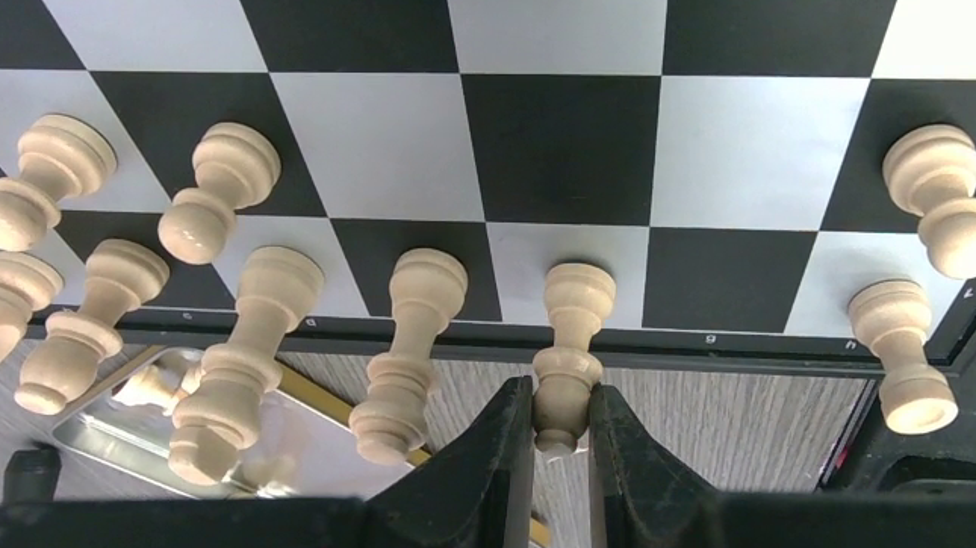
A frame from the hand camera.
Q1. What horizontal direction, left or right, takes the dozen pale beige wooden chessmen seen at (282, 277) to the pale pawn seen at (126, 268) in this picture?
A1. Left

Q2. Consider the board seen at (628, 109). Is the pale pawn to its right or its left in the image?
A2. Left

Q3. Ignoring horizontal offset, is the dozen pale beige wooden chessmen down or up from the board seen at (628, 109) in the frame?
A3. Down

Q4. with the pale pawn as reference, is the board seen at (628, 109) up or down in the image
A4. Up

